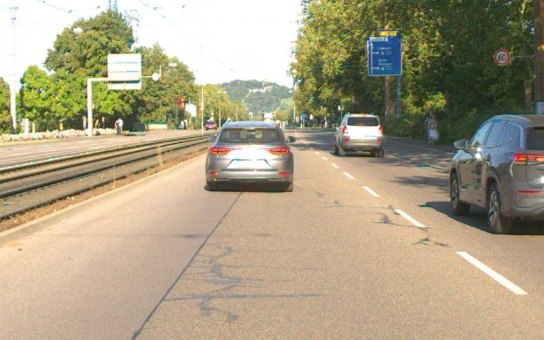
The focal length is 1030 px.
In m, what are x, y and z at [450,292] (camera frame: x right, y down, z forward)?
(1.62, 1.05, 9.49)

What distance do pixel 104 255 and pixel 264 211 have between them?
19.9ft

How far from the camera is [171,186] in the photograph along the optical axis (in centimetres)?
2356

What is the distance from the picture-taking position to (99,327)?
25.0 ft

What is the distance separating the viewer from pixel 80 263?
35.8ft

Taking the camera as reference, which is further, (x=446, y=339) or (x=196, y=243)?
(x=196, y=243)

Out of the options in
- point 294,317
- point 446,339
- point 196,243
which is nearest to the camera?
point 446,339

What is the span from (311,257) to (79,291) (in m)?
3.33

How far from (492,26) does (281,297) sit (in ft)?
140

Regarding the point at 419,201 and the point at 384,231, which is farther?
the point at 419,201

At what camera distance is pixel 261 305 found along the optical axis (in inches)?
336

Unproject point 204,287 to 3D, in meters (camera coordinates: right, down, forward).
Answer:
(-0.62, 1.02, 9.52)

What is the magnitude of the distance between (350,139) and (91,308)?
33.2 metres

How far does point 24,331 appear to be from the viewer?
7.41 meters

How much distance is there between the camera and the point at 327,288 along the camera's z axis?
31.1 ft

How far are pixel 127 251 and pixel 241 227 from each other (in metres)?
2.89

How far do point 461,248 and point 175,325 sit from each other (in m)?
6.07

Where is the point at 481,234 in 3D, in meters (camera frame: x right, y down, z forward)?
(2.94, 0.86, 14.64)

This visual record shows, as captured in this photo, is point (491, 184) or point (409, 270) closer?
point (409, 270)

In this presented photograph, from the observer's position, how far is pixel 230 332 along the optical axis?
24.3 ft

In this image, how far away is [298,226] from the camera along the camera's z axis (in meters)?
15.1

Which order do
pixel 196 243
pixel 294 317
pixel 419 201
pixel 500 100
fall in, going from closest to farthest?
pixel 294 317, pixel 196 243, pixel 419 201, pixel 500 100

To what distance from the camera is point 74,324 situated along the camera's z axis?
7635 mm
